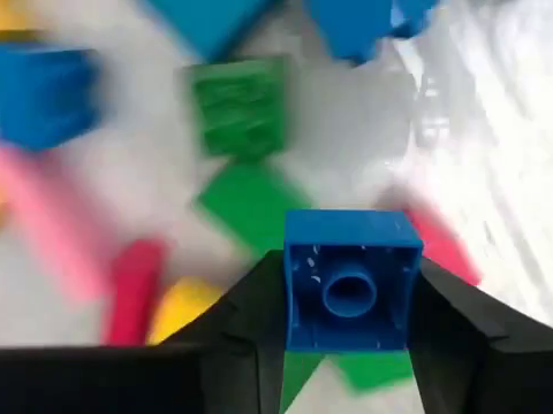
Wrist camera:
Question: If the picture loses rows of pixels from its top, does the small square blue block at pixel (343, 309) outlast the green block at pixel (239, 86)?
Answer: yes

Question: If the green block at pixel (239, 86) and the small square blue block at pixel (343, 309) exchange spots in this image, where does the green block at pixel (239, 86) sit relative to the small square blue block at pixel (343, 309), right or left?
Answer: right

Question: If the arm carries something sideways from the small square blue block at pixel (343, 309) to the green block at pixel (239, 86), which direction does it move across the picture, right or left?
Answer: left

